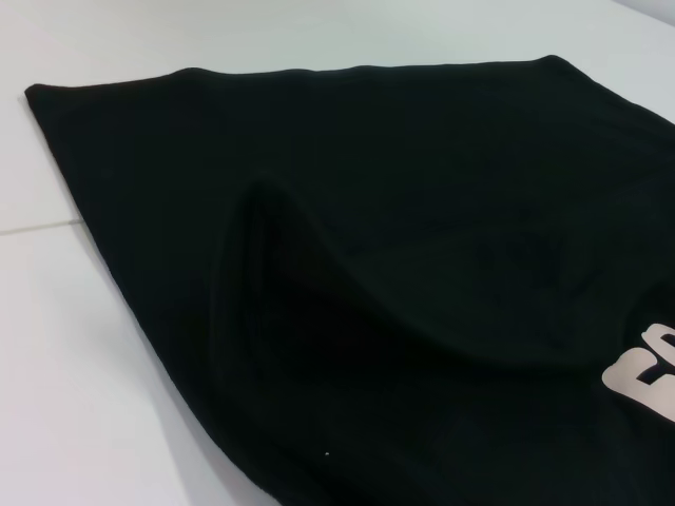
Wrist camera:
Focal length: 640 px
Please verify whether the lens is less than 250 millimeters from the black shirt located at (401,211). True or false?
false
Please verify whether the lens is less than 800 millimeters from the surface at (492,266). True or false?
true
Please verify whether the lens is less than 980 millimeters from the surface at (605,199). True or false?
true
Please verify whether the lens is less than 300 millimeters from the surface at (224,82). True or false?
false
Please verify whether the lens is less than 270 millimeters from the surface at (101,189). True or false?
false
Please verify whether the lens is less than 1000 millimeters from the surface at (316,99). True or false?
true
